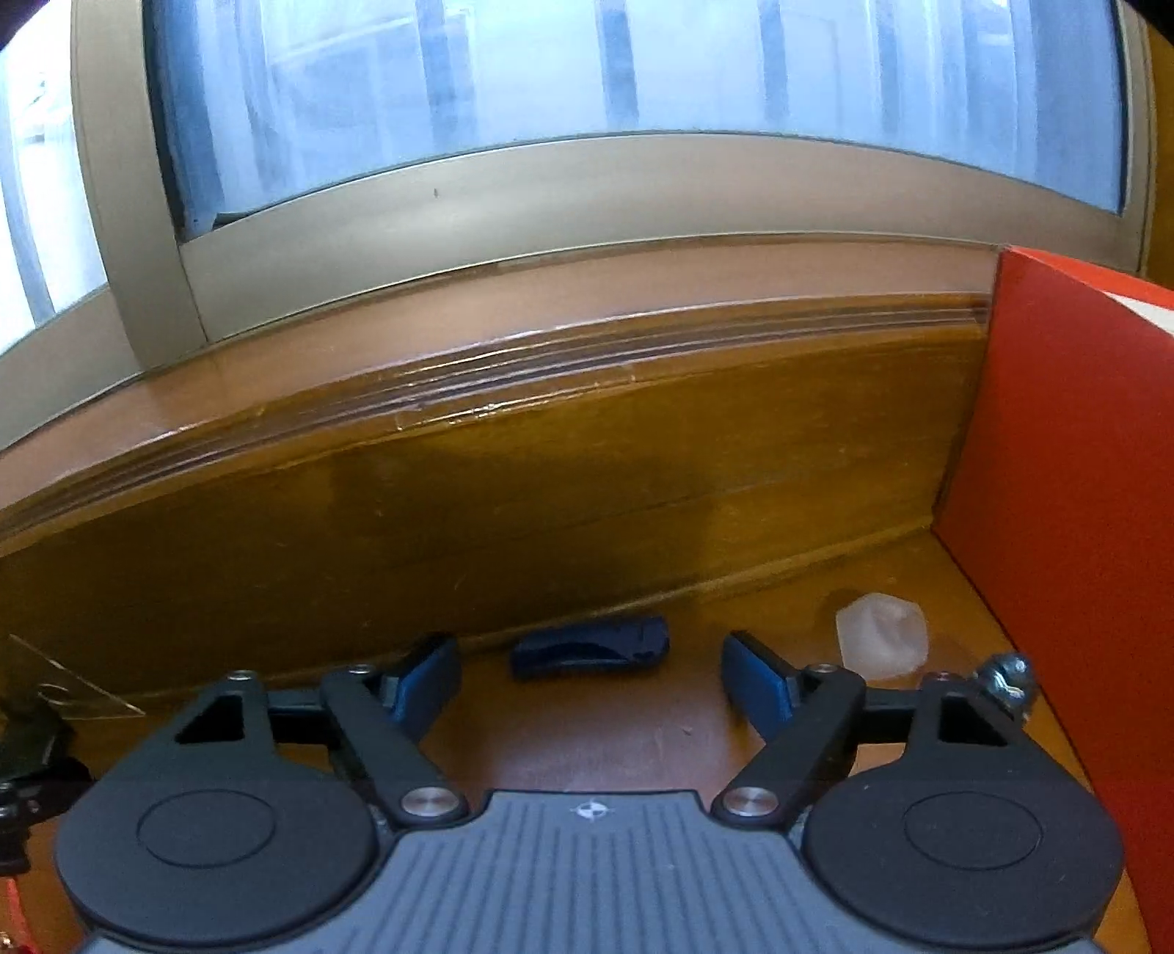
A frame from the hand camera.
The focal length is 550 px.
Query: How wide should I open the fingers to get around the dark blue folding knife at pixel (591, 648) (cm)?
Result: 1.6
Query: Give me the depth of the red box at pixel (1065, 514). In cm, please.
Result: 12.3
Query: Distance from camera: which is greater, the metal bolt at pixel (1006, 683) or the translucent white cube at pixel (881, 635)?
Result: translucent white cube
